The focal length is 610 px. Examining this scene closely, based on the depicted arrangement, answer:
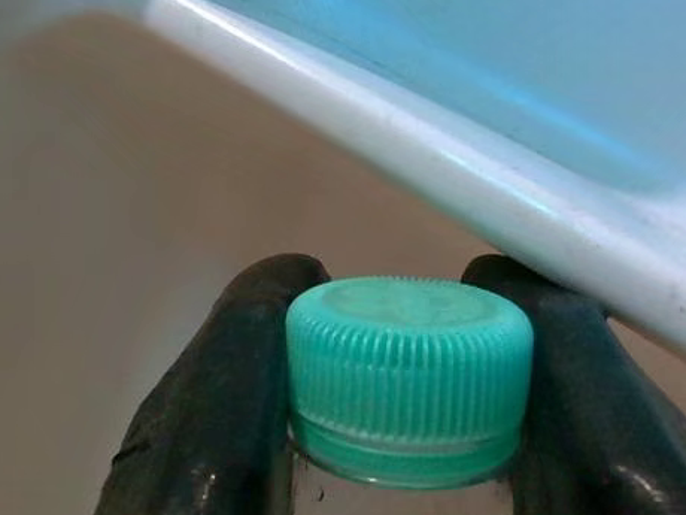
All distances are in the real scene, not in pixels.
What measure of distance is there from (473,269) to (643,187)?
0.082 m

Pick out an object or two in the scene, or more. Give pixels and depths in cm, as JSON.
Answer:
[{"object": "green-capped bottle", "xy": [407, 373], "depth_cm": 6.3}]

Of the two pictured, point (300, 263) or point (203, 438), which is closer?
point (203, 438)

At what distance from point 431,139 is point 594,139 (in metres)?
0.085

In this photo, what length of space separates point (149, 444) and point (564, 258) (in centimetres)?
5.1

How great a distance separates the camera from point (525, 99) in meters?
0.138

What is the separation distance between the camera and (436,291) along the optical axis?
0.074 metres

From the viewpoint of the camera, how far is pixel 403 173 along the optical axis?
0.242 feet

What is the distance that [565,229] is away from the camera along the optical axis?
0.070 meters

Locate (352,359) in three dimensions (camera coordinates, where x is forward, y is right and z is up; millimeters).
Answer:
(64, 1, -11)

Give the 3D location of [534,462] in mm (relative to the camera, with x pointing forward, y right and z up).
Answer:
(67, 22, -23)

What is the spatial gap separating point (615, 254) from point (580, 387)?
17mm

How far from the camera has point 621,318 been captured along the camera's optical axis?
2.81 inches

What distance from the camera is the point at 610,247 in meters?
0.069

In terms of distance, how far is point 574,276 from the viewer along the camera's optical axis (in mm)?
71

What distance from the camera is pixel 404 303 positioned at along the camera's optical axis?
0.071 m

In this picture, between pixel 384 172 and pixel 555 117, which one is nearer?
pixel 384 172

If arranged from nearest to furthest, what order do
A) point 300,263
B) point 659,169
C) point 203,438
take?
point 203,438 < point 300,263 < point 659,169
